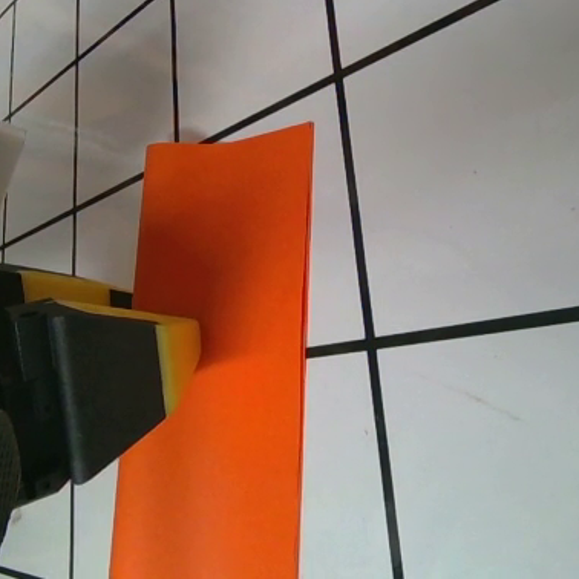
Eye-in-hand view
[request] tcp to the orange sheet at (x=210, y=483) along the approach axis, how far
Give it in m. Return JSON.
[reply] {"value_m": 0.101}
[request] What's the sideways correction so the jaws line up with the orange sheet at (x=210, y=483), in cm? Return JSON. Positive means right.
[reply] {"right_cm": -3.5}
